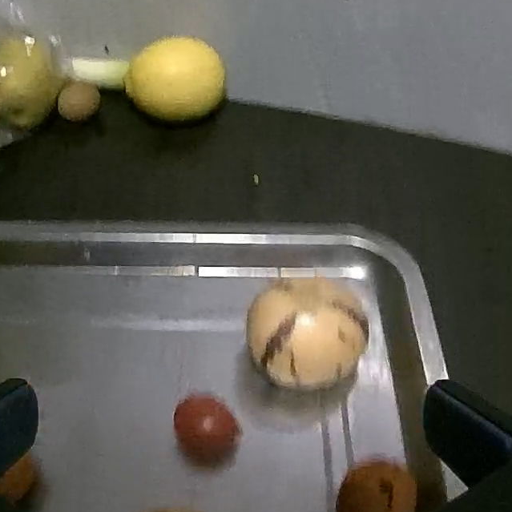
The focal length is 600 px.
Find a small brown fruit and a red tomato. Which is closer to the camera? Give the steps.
Small brown fruit: pixel (77, 102), depth ≈ 37.5 cm
Red tomato: pixel (204, 425), depth ≈ 22.2 cm
Depths: 22.2 < 37.5
Answer: red tomato
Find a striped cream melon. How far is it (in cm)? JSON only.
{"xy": [307, 334], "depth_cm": 22.8}
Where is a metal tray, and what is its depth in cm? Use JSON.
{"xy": [407, 299], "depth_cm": 27.0}
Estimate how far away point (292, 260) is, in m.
0.30
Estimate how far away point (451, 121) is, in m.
0.37
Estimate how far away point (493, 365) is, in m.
0.26
